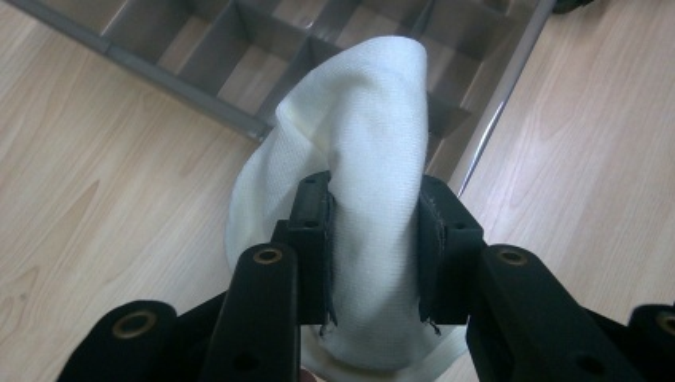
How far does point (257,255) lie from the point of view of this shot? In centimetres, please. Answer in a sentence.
The distance from the camera to point (257,255) is 7.3 centimetres.
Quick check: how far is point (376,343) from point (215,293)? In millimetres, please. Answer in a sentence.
Point (376,343) and point (215,293) are 182 millimetres apart.
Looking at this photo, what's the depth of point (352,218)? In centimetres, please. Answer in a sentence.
The distance between the lens and point (352,218) is 9.0 centimetres.
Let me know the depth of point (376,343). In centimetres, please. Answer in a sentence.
In this image, the depth of point (376,343) is roughly 9.1 centimetres.
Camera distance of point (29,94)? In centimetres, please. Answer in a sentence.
Point (29,94) appears at a camera distance of 27.4 centimetres.
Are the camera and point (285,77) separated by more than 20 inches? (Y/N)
N
